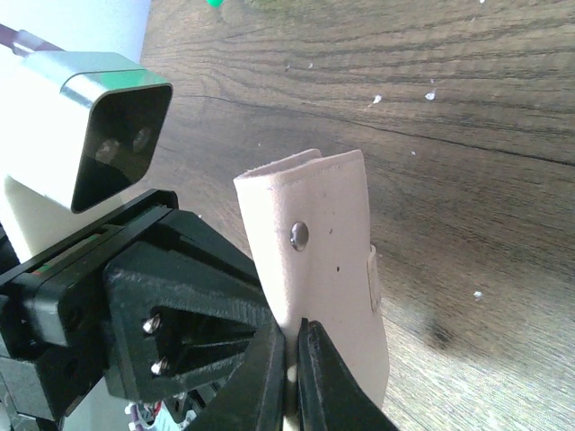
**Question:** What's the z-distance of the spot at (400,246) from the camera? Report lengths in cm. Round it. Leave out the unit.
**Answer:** 19

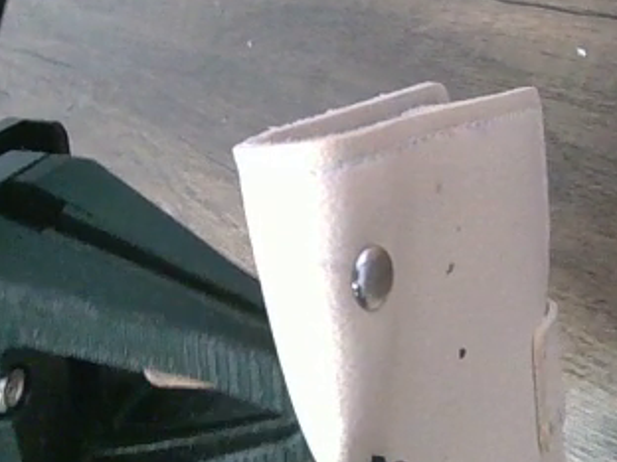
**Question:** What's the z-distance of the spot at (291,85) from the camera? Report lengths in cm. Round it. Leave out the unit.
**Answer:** 26

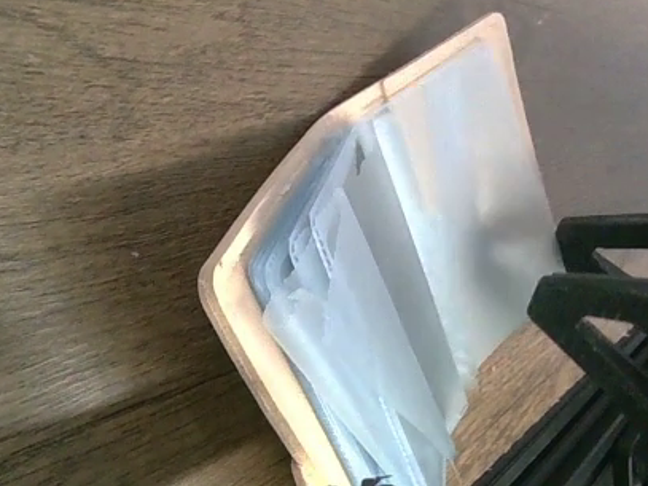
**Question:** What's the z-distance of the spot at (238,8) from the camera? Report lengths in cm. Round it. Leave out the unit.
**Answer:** 15

